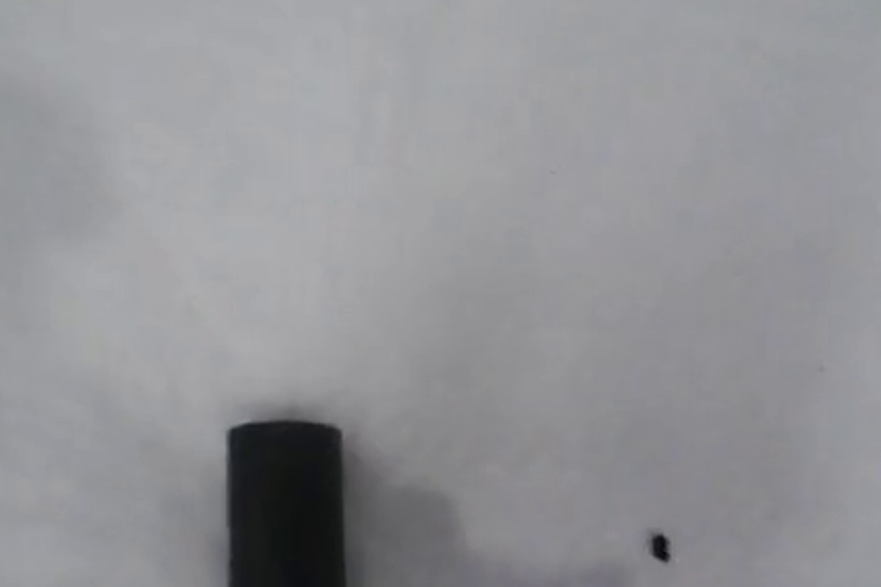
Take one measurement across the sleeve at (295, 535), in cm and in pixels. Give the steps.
Real size ≈ 1.7 cm
Opposite edges: (229, 537), (344, 535)
Apparent size = √((344 - 229)² + (537 - 535)²) = 115 px
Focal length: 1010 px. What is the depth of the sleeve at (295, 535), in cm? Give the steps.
Distance = focal length · real size / apparent size = 1010 · 1.7 / 115 = 14.9 cm
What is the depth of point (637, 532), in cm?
17.1
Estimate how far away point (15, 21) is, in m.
0.171
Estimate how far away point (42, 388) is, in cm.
16.1
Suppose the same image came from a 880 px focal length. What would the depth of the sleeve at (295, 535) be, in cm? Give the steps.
Distance = focal length · real size / apparent size = 880 · 1.7 / 115 = 13.0 cm
